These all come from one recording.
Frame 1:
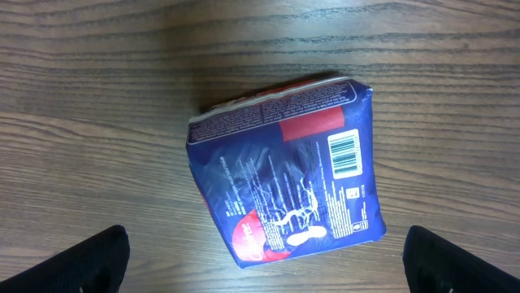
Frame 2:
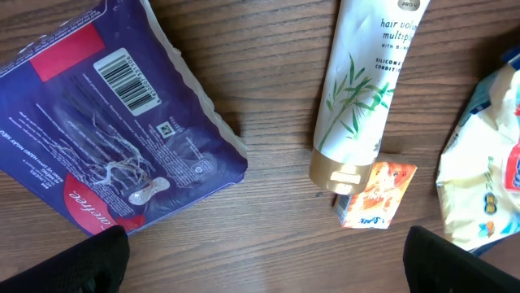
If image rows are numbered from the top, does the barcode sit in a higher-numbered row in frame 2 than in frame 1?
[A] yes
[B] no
[B] no
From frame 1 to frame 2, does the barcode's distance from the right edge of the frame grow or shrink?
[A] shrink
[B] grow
[B] grow
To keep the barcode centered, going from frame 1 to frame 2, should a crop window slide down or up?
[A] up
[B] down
[A] up
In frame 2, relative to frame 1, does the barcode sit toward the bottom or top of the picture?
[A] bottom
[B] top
[B] top
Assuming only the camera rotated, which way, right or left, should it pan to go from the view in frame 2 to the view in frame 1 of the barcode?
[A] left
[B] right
[A] left
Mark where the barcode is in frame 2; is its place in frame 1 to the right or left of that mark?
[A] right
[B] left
[A] right
